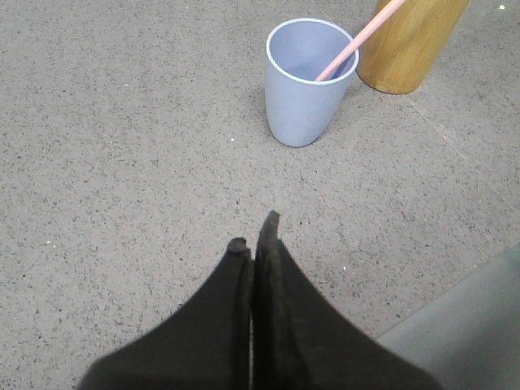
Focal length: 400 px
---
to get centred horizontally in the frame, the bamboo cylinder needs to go left.
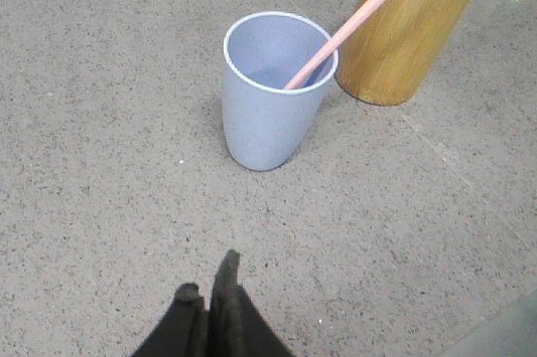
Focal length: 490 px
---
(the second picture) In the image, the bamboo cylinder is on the right.
